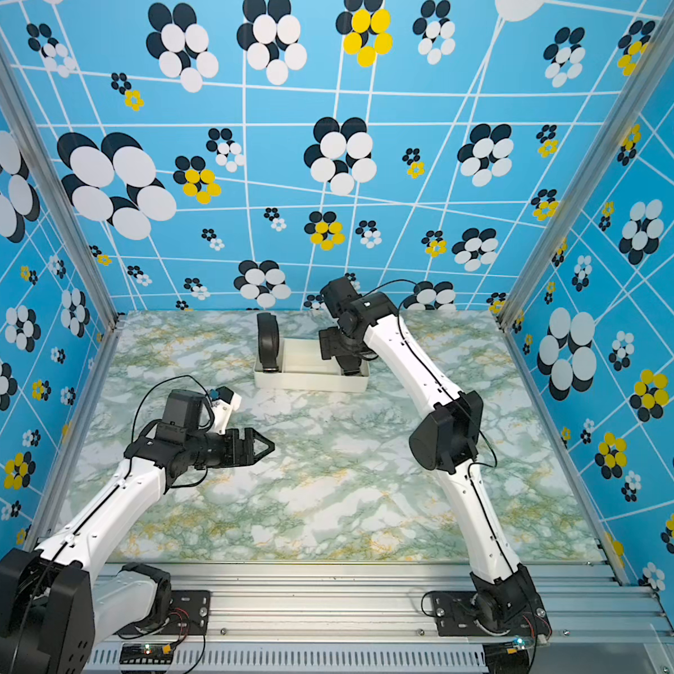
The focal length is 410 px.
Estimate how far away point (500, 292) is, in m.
1.203
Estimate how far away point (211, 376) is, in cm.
110.1
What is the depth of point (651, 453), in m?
0.772
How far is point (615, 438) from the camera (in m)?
0.864
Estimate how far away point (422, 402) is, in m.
0.644
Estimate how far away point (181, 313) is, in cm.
124.8
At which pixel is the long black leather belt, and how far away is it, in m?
(269, 331), 0.970 m
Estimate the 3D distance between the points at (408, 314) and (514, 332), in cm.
32.2
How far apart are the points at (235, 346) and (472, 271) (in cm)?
69.3
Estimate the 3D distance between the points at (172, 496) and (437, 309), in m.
0.907
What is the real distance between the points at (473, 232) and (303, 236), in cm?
43.0
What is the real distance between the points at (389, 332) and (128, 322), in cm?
83.6
